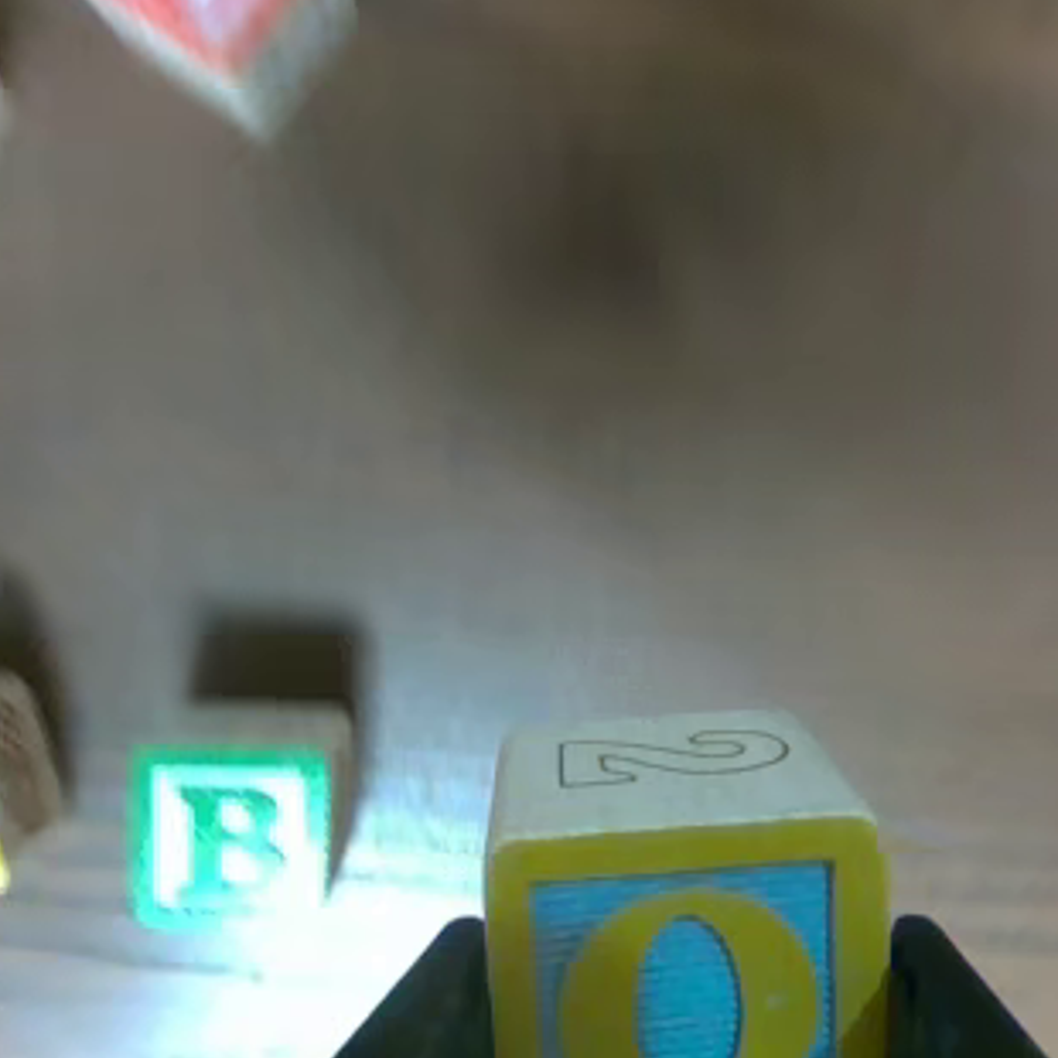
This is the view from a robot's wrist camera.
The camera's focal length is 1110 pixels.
Query: From the camera's view, which of left or right makes the statement 'the wooden block @ (x=684, y=865) lies to the ___ of the green-faced cube @ (x=230, y=820)' untrue? Format: JSON
Result: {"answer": "left"}
Query: Would it be wrong to deny that the wooden block @ (x=684, y=865) is to the left of the green-faced cube @ (x=230, y=820), from the camera's perspective? Format: JSON
Result: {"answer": "no"}
